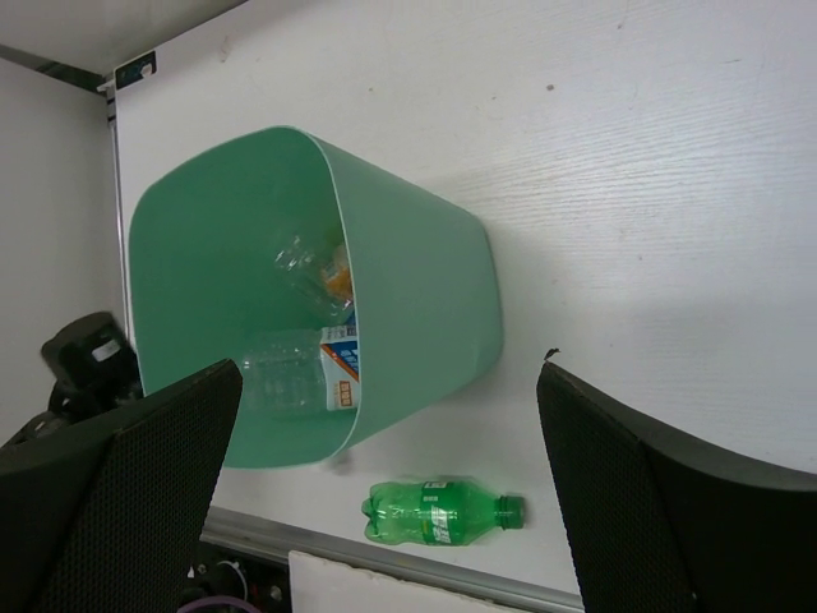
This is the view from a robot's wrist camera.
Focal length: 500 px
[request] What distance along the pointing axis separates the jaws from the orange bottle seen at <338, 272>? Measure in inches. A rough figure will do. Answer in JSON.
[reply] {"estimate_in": 10}
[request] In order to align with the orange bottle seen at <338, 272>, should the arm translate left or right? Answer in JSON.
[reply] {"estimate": "left"}
